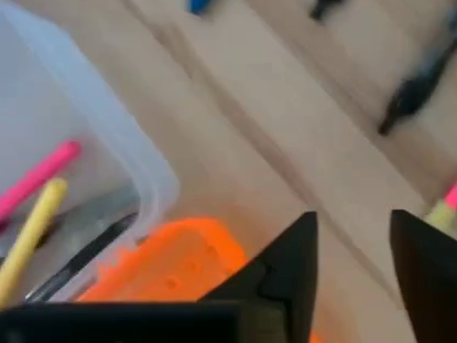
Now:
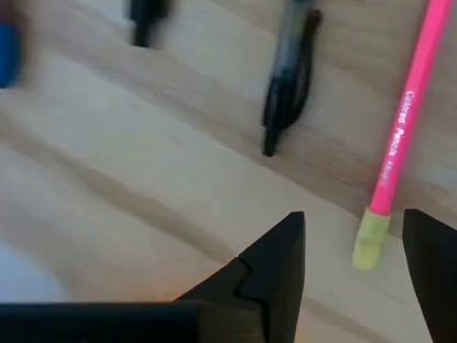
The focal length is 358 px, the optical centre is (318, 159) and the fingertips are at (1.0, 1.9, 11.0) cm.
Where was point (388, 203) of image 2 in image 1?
out of view
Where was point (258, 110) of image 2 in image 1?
[383, 98]
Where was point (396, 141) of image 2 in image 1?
out of view
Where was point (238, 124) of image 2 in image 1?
[364, 102]
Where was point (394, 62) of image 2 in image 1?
out of view
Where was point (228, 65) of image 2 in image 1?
[371, 55]
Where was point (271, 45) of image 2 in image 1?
[411, 52]
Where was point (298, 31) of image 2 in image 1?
[442, 50]
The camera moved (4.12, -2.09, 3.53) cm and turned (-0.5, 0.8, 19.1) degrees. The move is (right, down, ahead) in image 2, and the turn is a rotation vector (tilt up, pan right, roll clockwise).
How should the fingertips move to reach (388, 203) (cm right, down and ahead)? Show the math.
Match in image 1: out of view, so can't triangulate
Estimated depth ~ 13.9 cm
Right of the camera = (x - centre x) * depth / focal length = (388 - 318) * 13.9 / 358 = 2.7 cm
Down from the camera = (y - centre y) * depth / focal length = (203 - 159) * 13.9 / 358 = 1.7 cm
From the fingertips = (right, down, depth) - fingertips = (2.7, 1.7, 13.9) - (1.0, 1.9, 11.0) = (1.7, -0.2, 2.9) cm
Is that point where the fingertips would close? no
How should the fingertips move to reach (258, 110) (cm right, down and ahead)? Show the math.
Match in image 1: (383, 98)
Lens distortion: small
Without the rotation = (383, 98) rotated by (0.5, -0.8, -19.1) degrees = (354, 78)
Shift in x = 354 - 258 = 96 px
Pixels from centre = 354 - 318 = 36 px
Depth = (focal length * move right - pixels from centre * move ahead) / shift = (358 * 4.12 - 36 * 3.53) / 96 = (1474.96 - 127.08) / 96 = 1347.88 / 96 = 14.0 cm
Right of the camera = (x - centre x) * depth / focal length = (258 - 318) * 14.0 / 358 = -2.3 cm
Down from the camera = (y - centre y) * depth / focal length = (110 - 159) * 14.0 / 358 = -1.9 cm
From the fingertips = (right, down, depth) - fingertips = (-2.3, -1.9, 14.0) - (1.0, 1.9, 11.0) = (-3.3, -3.8, 3.0) cm
Is that point where the fingertips would close? no
